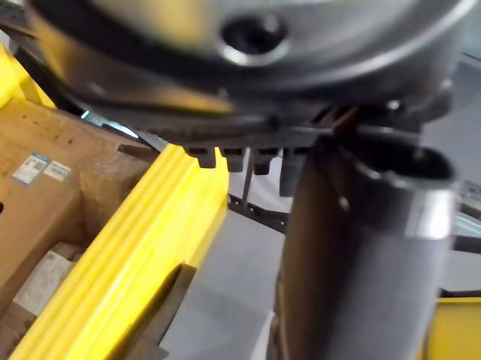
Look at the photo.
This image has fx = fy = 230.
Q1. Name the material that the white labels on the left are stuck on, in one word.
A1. Cardboard

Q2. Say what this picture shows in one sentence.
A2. A close-up of dark, blurry gripper or machine parts hangs in front of a bright yellow ridged object, with brown cardboard on the left and a grey surface behind.

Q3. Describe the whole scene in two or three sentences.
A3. Dark, shiny mechanical parts fill the top and right of the view, and they are out of focus because they are close to the camera. Behind them, a bright yellow ridged piece runs diagonally beside brown cardboard with white labels. The background is mostly a plain grey surface.

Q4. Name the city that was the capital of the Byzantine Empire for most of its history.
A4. Constantinople

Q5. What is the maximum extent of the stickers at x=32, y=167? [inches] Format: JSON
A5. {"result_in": 2.4}

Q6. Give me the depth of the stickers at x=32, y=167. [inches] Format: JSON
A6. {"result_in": 17.0}

